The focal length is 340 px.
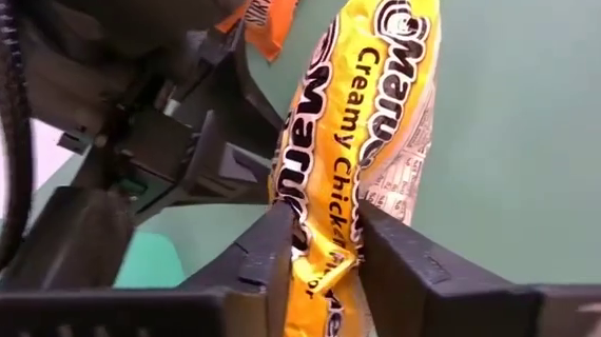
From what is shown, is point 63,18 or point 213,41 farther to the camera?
point 213,41

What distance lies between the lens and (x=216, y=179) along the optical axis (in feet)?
0.431

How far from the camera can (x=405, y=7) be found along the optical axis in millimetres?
92

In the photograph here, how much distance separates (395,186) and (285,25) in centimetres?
13.4

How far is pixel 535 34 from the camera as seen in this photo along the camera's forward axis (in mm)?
142

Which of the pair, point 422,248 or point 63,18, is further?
point 63,18

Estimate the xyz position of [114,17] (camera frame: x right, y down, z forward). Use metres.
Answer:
(-0.052, -0.043, 0.094)

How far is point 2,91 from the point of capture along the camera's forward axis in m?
0.084

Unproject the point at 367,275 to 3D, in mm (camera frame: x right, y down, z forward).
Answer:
(18, 28, 90)

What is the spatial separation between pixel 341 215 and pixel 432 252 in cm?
2.6

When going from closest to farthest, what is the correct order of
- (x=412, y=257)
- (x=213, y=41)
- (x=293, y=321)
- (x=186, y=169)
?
(x=412, y=257) < (x=293, y=321) < (x=186, y=169) < (x=213, y=41)

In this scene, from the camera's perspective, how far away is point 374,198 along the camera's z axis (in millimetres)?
100

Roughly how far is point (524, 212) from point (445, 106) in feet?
0.182

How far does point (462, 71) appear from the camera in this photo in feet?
0.507

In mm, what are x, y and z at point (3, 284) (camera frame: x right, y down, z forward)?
(-64, 25, 72)

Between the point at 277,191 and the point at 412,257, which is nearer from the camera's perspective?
the point at 412,257

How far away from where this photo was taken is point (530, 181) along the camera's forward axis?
13.9cm

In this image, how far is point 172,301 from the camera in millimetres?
34

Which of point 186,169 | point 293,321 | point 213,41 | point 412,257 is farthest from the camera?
point 213,41

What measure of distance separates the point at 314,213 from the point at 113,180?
0.068 meters

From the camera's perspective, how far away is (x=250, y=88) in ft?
0.514

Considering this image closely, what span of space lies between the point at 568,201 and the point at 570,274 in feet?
0.091

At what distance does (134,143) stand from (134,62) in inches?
1.06
